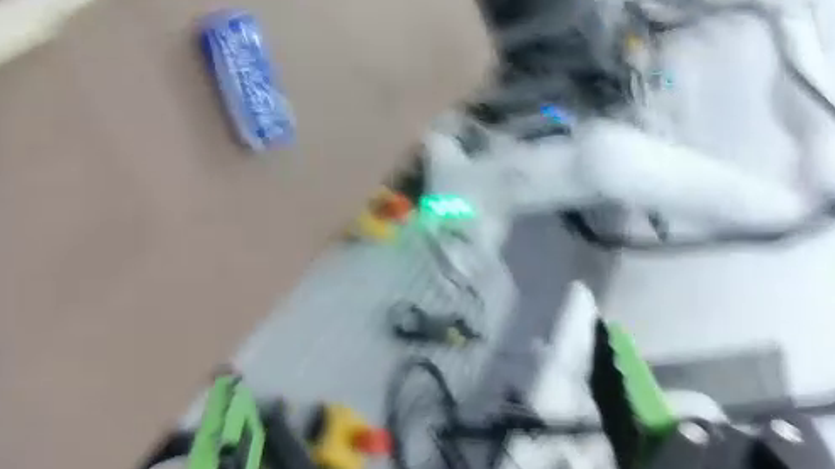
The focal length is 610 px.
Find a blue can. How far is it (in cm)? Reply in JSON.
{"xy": [229, 36], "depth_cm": 54.7}
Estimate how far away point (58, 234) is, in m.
0.430
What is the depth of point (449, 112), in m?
0.935
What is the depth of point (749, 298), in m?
3.309
